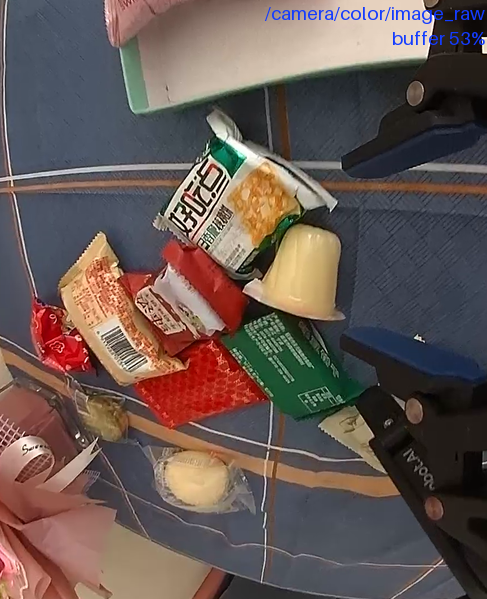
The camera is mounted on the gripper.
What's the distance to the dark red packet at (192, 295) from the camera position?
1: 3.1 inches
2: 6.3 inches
2
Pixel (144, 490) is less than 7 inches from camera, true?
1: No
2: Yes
1
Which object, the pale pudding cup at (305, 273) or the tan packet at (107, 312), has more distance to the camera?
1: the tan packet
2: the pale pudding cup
1
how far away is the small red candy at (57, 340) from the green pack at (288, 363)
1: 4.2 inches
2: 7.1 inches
2
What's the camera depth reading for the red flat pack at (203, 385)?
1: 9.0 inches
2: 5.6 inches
1
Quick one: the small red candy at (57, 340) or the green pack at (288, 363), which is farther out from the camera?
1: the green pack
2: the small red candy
2
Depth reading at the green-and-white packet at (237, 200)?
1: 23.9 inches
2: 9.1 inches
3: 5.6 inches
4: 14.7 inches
3
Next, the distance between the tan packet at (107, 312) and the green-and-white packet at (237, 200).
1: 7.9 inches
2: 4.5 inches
2
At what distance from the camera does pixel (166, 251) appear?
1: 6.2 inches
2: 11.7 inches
1
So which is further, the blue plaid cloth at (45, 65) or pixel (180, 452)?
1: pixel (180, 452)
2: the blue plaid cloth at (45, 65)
1
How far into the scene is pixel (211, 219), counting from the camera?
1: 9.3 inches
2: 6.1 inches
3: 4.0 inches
2
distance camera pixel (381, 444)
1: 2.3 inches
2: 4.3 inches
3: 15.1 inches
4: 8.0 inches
2
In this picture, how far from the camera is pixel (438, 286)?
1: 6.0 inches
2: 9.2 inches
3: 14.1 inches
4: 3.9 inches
1
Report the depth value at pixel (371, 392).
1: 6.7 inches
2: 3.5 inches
1
